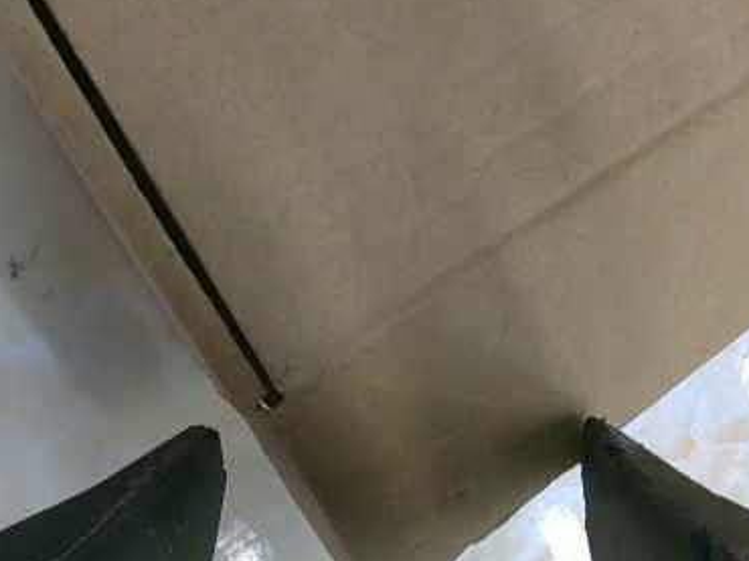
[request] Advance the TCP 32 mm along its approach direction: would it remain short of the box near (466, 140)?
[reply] no
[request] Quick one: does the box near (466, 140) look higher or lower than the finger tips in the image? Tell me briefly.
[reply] In the image, the box near (466, 140) appears higher than the finger tips.
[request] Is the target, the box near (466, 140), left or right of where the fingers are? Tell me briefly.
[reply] Easy: right.
